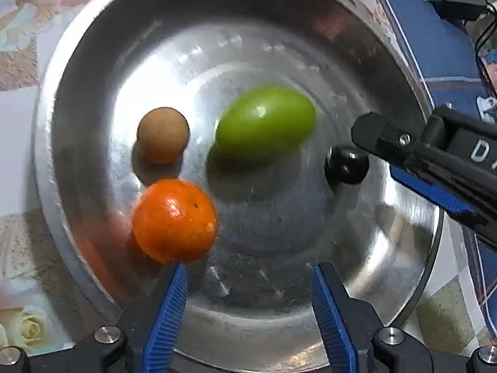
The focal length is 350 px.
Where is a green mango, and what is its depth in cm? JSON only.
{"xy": [265, 125], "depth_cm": 15.8}
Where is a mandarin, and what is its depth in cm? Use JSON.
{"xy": [175, 220], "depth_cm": 13.2}
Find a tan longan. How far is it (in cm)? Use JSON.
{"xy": [163, 136], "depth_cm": 14.6}
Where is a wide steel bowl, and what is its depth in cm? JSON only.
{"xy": [352, 19], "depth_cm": 20.9}
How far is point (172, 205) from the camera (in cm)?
13.4
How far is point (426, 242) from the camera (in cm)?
19.1
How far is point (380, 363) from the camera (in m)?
0.071
